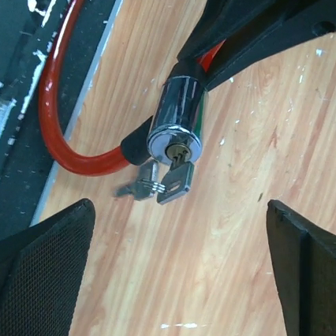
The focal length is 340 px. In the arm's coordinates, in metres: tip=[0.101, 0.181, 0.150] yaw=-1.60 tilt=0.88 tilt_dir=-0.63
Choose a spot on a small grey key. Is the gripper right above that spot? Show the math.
Small grey key: at (176, 181)
Spot straight below the gripper: (84, 163)
Error right in the image ≈ -0.004 m
Error up in the image ≈ 0.014 m (measured parallel to the ground, though from here the point appears below the landing spot)
Image right, in the arm's axes = (cos(yaw), sin(yaw)) = (cos(-1.60), sin(-1.60)) = (-0.029, -1.000)
Image up, in the arm's axes = (-sin(yaw), cos(yaw)) = (1.000, -0.029)
Move = error right × image right + error up × image up = -0.004 × (-0.029, -1.000) + 0.014 × (1.000, -0.029) = (0.014, 0.004) m
New position = tip + move = (0.101, 0.181) + (0.014, 0.004) = (0.115, 0.185) m
Distance to move = √(0.014² + 0.004²) = 0.015 m
Lined up (within 0.02 m)? 0.015 < 0.02, so yes
